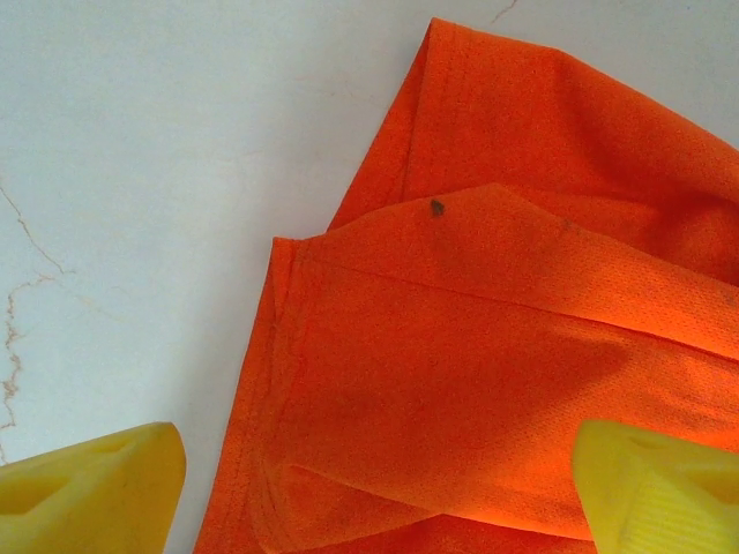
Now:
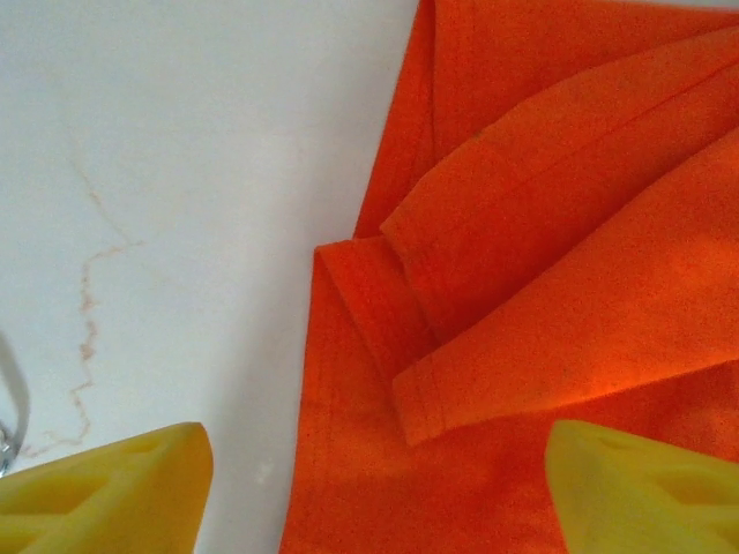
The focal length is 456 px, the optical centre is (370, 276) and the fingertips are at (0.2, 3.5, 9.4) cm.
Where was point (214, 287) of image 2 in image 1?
[150, 317]
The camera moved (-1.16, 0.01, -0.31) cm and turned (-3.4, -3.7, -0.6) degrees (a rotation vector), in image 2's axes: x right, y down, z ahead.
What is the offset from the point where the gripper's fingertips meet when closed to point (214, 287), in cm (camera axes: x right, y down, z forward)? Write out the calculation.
Same point in image 1: (150, 317)
Lens distortion: small
Without the rotation = (150, 317) rotated by (3.4, 3.7, 0.6) degrees = (186, 287)
Shift in x = 186 − 214 = -28 px
Pixels from centre = 186 − 370 = -184 px
Depth = (focal length × move right − pixels from centre × move ahead) / shift = (456 × (-1.16) − (-184) × (-0.31)) / (-28) = (-528.96 − 57.04) / (-28) = -586 / (-28) = 20.9 cm
Right of the camera = (x − centre x) × depth / focal length = (214 − 370) × 20.9 / 456 = -7.1 cm
Down from the camera = (y − centre y) × depth / focal length = (287 − 276) × 20.9 / 456 = 0.5 cm
Offset = (right, down, depth) − fingertips = (-7.1, 0.5, 20.9) − (0.2, 3.5, 9.4) = (-7.3, -3.0, 11.5) cm
Between the fingers? no
